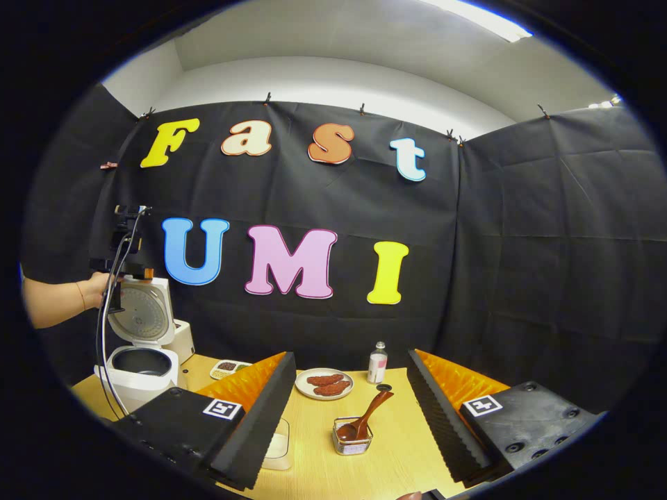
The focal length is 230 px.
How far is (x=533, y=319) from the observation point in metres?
0.516

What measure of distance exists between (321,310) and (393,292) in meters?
0.321

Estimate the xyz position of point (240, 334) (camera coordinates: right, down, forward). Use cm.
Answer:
(-41.1, 40.9, 84.3)

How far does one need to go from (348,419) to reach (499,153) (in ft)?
4.334

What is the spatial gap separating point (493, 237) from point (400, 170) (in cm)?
54.1

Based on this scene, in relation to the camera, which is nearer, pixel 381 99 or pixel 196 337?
pixel 196 337

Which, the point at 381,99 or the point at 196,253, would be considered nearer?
the point at 196,253

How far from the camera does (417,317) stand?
0.937 m

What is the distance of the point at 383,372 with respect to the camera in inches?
25.92

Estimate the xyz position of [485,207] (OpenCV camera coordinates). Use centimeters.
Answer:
(68.9, -22.8, 83.4)

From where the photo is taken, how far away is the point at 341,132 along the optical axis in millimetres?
911

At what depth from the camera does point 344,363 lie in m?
0.878

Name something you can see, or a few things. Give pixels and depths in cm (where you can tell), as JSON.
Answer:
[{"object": "white rice cooker", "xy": [137, 378]}, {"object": "small bottle", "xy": [377, 362], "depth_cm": 65.4}, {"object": "wooden table", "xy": [390, 458]}, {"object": "wooden spoon", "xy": [371, 411], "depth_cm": 37.0}, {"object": "small metal chopstick holder", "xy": [352, 445]}]

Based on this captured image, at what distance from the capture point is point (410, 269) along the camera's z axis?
3.075 feet

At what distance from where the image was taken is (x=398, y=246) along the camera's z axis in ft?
3.059

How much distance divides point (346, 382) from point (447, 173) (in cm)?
116.8

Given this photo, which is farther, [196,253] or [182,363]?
[196,253]

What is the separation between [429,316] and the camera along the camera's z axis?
0.948m
